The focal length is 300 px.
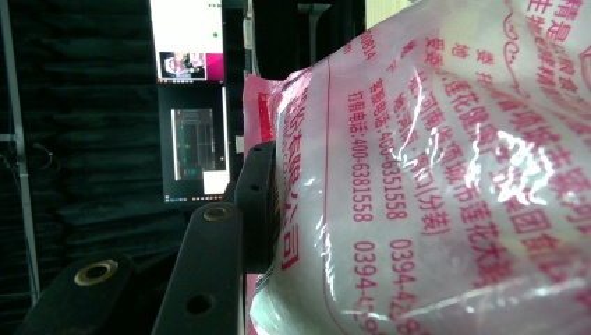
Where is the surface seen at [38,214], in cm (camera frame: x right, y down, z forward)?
(-171.6, 31.1, 200.1)

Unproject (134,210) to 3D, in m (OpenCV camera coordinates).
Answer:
(-1.103, 0.290, 2.063)

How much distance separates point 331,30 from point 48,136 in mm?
1964

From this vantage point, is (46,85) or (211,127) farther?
(46,85)

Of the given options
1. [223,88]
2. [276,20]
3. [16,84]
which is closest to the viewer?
[276,20]

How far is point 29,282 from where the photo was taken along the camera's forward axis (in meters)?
2.036

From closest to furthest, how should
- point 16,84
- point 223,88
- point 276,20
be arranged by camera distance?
point 276,20, point 223,88, point 16,84

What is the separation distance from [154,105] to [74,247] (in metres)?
1.106

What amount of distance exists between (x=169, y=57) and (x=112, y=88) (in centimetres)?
62.9

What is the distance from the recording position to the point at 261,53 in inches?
44.56

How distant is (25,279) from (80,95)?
1297mm

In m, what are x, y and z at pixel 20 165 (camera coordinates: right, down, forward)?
(-1.800, -0.015, 1.962)

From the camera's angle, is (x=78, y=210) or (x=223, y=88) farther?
(x=78, y=210)

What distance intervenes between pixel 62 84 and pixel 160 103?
0.865m

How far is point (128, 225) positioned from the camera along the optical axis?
206.3cm

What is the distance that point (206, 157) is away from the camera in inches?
66.91

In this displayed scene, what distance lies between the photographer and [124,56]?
2.001 m

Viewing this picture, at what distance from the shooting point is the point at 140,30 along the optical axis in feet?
6.557

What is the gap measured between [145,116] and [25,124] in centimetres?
75.6

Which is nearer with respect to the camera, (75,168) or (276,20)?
(276,20)

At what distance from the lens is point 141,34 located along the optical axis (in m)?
2.001

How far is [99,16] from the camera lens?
196.5cm

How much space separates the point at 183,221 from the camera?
6.886 ft
